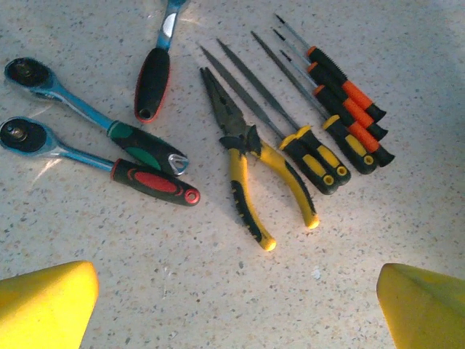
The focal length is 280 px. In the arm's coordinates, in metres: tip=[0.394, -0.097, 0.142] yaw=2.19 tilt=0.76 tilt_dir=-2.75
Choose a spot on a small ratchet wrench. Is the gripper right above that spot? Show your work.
Small ratchet wrench: pixel (25, 72)
Going straight down, the gripper lands at: (200, 262)
Gap right in the image ≈ -0.136 m
Gap up in the image ≈ 0.134 m
Image right, in the arm's axes = (cos(yaw), sin(yaw)) = (cos(2.19), sin(2.19)) = (-0.580, 0.814)
Image up, in the arm's axes = (-sin(yaw), cos(yaw)) = (-0.814, -0.580)
Move = gap right × image right + gap up × image up = -0.136 × (-0.580, 0.814) + 0.134 × (-0.814, -0.580) = (-0.030, -0.188) m
New position = tip + move = (0.394, -0.097) + (-0.030, -0.188) = (0.364, -0.285) m
Length of the move = √((-0.030)² + (-0.188)²) = 0.190 m
Lined up (within 0.02 m)? 0.190 ≥ 0.02, so no
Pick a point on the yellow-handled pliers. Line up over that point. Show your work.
Yellow-handled pliers: pixel (241, 139)
Going straight down, the gripper lands at: (200, 262)
Gap right in the image ≈ 0.028 m
Gap up in the image ≈ 0.097 m
Image right, in the arm's axes = (cos(yaw), sin(yaw)) = (cos(2.19), sin(2.19)) = (-0.580, 0.814)
Image up, in the arm's axes = (-sin(yaw), cos(yaw)) = (-0.814, -0.580)
Move = gap right × image right + gap up × image up = 0.028 × (-0.580, 0.814) + 0.097 × (-0.814, -0.580) = (-0.095, -0.033) m
New position = tip + move = (0.394, -0.097) + (-0.095, -0.033) = (0.299, -0.130) m
Length of the move = √((-0.095)² + (-0.033)²) = 0.101 m
Already lined up (within 0.02 m)? 0.101 ≥ 0.02, so no
